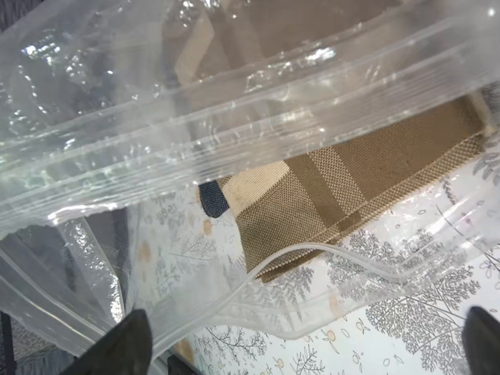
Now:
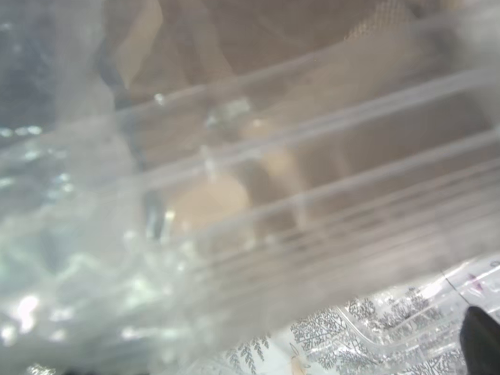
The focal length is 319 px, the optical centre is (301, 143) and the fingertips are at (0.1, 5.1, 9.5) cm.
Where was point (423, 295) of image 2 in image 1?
[428, 233]
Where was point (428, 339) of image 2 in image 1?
[433, 266]
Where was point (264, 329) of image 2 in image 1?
[307, 278]
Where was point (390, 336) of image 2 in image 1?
[404, 267]
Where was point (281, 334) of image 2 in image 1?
[320, 279]
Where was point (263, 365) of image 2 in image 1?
[305, 306]
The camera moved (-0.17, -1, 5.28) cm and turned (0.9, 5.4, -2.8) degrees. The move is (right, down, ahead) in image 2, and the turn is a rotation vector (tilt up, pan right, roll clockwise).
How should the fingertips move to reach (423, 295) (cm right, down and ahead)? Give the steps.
Same point in image 1: (428, 233)
Lens distortion: small
Corrected for the turn = (428, 233) rotated by (-0.9, -5.4, 2.8) degrees = (390, 241)
Shift in y = 241 - 295 = -54 px
Pixels from centre = 241 - 143 = 98 px
Depth = (focal length · move down - pixels from centre · move ahead) / shift = (319 · (-1) - 98 · 5.28) / (-54) = (-319 - 517.44) / (-54) = -836.44 / (-54) = 15.5 cm
Right of the camera ≈ 5.9 cm
Down from the camera ≈ 6.9 cm
Offset = (right, down, depth) - fingertips = (5.9, 6.9, 15.5) - (0.1, 5.1, 9.5) = (5.8, 1.8, 6.0) cm
If I closed now, would that point be between the fingertips? no
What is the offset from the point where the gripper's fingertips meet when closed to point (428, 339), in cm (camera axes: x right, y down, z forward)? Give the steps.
Same point in image 1: (433, 266)
Lens distortion: small
Corrected for the turn = (433, 266) rotated by (-0.9, -5.4, 2.8) degrees = (394, 273)
Shift in y = 273 - 339 = -66 px
Pixels from centre = 273 - 143 = 130 px
Depth = (focal length · move down - pixels from centre · move ahead) / shift = (319 · (-1) - 130 · 5.28) / (-66) = (-319 - 686.4) / (-66) = -1005.4 / (-66) = 15.2 cm
Right of the camera ≈ 6.0 cm
Down from the camera ≈ 8.7 cm
Offset = (right, down, depth) - fingertips = (6.0, 8.7, 15.2) - (0.1, 5.1, 9.5) = (5.9, 3.6, 5.7) cm
If I closed now, would that point be between the fingertips? no
